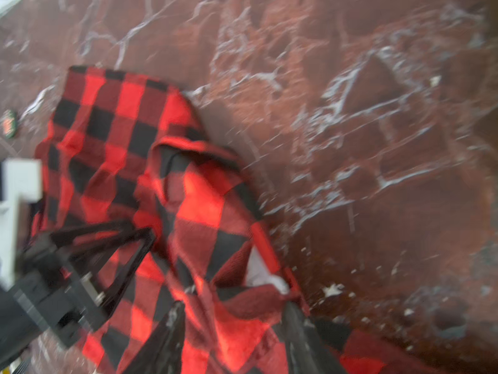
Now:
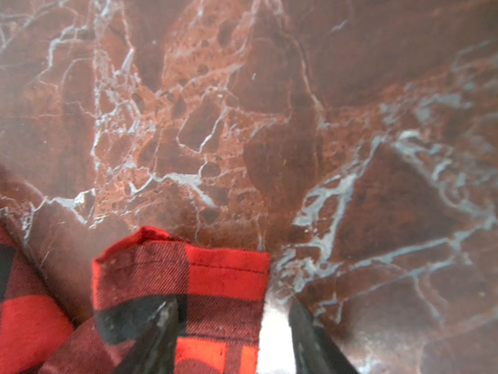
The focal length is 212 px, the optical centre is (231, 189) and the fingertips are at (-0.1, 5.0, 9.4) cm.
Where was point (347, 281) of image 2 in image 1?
[347, 124]
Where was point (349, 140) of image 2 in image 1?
[357, 52]
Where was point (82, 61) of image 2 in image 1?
[216, 13]
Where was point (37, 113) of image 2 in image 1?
[180, 42]
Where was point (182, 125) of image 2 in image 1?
[269, 46]
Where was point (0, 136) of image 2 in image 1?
[151, 57]
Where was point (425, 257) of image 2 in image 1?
[387, 108]
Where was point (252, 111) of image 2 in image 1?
[310, 39]
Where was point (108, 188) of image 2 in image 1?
[218, 83]
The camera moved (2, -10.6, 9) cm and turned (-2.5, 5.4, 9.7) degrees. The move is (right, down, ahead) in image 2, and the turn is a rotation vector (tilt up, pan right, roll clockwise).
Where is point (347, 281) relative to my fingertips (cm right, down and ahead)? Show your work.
Same point in image 1: (347, 124)
Lens distortion: small, but non-square pixels can throw off triangulation
Depth by eye ~ 8.8 cm
Right of the camera ~ 4.8 cm
Down from the camera ~ 3.6 cm
From the fingertips = (right, down, depth) - fingertips = (4.8, 3.6, 8.8) - (-0.1, 5.0, 9.4) = (4.9, -1.4, -0.6) cm
Would closing now pinch that exact spot? maybe
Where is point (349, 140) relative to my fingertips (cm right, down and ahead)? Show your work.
Same point in image 1: (357, 52)
Lens distortion: small, but non-square pixels can throw off triangulation
Depth by eye ~ 8.3 cm
Right of the camera = (x - centre x) * depth / focal length = (349 - 231) * 8.3 / 212 = 4.6 cm
Down from the camera = (y - centre y) * depth / focal length = (140 - 189) * 8.3 / 212 = -1.9 cm
From the fingertips = (right, down, depth) - fingertips = (4.6, -1.9, 8.3) - (-0.1, 5.0, 9.4) = (4.7, -6.9, -1.1) cm
Would closing now pinch that exact spot? no
